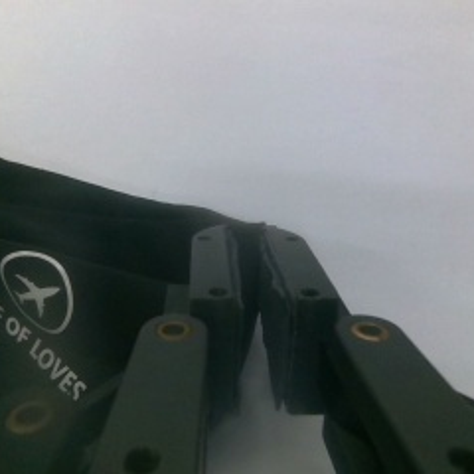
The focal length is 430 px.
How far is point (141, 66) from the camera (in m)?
0.20
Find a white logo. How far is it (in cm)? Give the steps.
Location: (42, 301)
Endpoints: (18, 309), (60, 267)
Span in pixels = √((60 − 18)² + (309 − 267)²) = 59 px
Real span ≈ 1.5 cm
Distance = focal length × real span ÷ span in pixels = 430 × 1.5 ÷ 59 = 10.9 cm
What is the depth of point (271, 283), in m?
0.09
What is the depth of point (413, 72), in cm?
18.8
